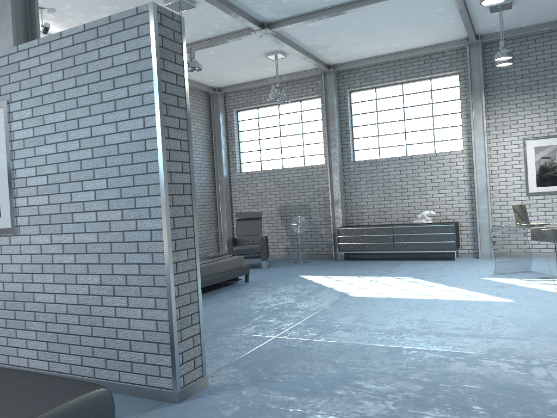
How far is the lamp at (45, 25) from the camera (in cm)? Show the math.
Edge pixels: (49, 8), (44, 34)
Real size ≈ 36.1 cm
Size in pixels = √((49 - 44)² + (34 - 8)²) = 26 px
Focal length ≈ 480 px
Distance = focal length · real size / size in pixels = 480 · 36.1 / 26 = 666.5 cm
